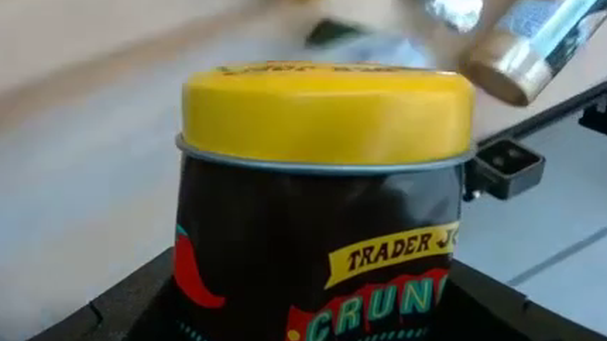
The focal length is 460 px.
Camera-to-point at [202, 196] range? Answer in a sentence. It's roughly 2.7 inches from the lens.
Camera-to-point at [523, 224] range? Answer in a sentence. It's roughly 60.2 inches from the lens.
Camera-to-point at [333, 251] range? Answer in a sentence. It's roughly 2.6 inches from the lens.
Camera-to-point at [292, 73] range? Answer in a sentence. It's roughly 2.5 inches from the lens.
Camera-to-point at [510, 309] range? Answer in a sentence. It's roughly 2.9 inches from the lens.
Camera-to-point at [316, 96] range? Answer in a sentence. It's roughly 2.4 inches from the lens.
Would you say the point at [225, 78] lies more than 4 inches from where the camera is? Nope.
